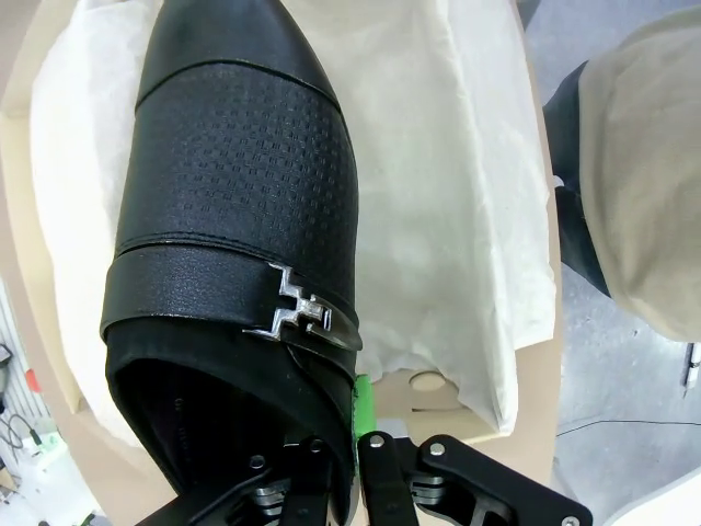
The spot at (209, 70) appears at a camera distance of 0.112 m.
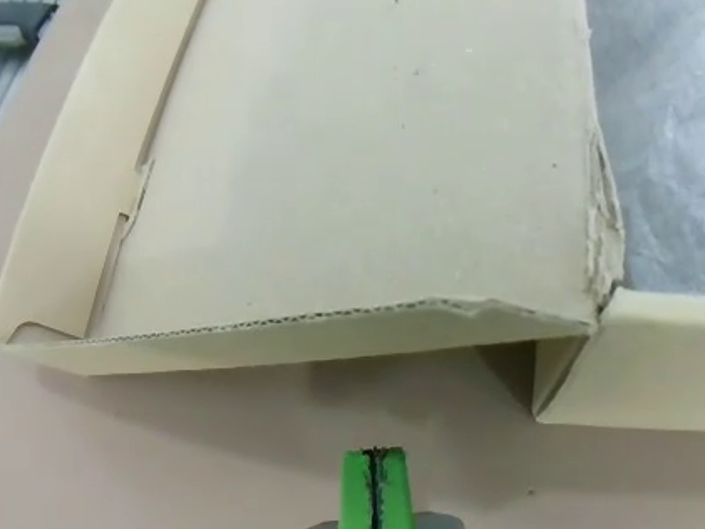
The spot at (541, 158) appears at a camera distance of 0.105 m.
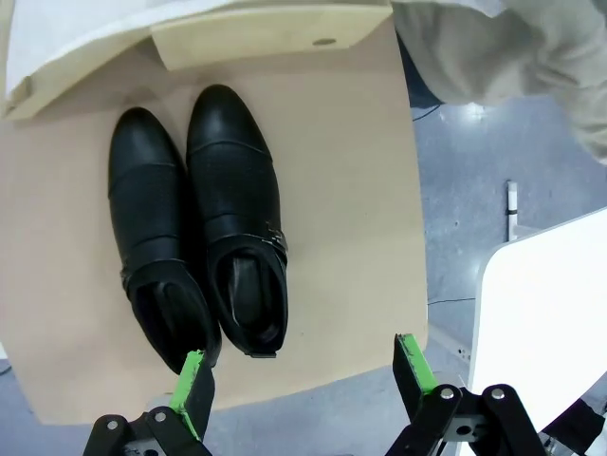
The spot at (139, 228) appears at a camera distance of 0.286 m.
